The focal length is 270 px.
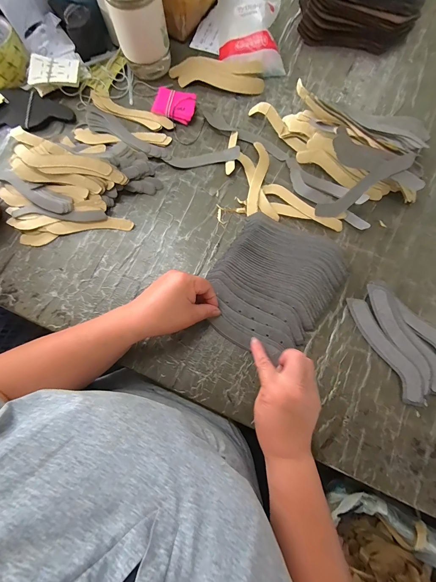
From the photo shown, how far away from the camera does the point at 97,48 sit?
471 millimetres

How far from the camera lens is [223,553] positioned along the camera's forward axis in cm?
19.7

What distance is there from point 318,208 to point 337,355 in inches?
8.77

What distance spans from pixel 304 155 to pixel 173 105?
9.27 inches

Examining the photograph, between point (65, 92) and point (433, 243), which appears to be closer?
point (433, 243)

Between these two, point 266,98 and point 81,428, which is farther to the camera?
point 266,98

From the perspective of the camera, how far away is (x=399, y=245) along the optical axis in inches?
16.42

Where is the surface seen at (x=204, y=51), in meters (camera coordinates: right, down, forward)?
(-0.025, -0.449, 0.502)

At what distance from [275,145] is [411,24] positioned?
0.336m

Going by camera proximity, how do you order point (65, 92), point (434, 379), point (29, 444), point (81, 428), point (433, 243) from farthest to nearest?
point (65, 92), point (433, 243), point (434, 379), point (81, 428), point (29, 444)

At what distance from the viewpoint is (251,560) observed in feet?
0.665

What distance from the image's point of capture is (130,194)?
440 mm

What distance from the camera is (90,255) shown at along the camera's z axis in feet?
1.382

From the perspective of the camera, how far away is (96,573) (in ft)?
0.532

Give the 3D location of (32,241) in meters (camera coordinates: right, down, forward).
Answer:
(-0.292, -0.079, 0.424)

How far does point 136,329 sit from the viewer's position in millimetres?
315

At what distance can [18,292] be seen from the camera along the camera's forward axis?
1.334ft

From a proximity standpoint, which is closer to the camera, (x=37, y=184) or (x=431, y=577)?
(x=37, y=184)

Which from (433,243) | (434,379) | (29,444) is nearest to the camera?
(29,444)

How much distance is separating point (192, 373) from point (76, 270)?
23.9 cm

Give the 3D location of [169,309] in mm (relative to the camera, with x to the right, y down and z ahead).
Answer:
(-59, 23, 323)

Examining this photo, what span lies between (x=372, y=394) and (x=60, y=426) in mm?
375

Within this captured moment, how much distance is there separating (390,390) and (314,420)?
12.9cm
